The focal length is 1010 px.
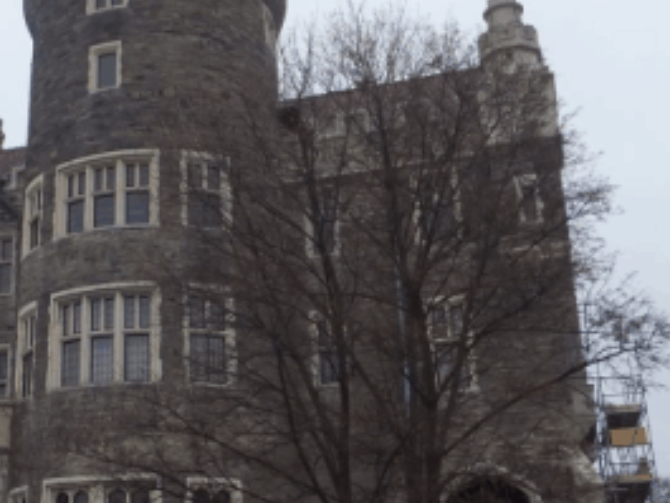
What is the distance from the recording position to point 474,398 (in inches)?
686

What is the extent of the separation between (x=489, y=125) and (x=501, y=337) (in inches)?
144

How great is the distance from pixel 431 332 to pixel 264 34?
1166 cm

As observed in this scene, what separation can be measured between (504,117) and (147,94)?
9949 millimetres

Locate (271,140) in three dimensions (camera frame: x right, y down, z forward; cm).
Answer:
(-114, -198, 1806)

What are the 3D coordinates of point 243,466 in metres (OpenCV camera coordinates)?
(-1.86, 4.39, 20.65)

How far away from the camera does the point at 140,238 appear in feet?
73.4

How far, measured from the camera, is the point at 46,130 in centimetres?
2438

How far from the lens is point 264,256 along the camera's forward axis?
53.2 feet

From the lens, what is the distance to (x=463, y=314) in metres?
15.6

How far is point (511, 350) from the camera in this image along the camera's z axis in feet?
57.9

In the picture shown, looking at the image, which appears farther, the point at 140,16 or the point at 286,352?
the point at 140,16

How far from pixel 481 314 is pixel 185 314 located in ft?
21.5

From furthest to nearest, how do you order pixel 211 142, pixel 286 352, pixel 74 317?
pixel 74 317 → pixel 211 142 → pixel 286 352

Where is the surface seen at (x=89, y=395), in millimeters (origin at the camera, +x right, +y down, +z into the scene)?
(-5265, 3106, 21326)

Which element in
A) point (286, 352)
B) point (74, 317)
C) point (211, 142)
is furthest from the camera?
point (74, 317)

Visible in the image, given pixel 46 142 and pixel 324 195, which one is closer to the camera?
pixel 324 195

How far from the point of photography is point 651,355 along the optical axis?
1598 cm

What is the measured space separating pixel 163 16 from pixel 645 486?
2109cm

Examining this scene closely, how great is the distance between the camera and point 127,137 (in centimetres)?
2325

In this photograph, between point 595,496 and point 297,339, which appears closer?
point 297,339

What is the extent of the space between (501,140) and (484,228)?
166 cm

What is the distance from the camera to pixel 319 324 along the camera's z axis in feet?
51.3
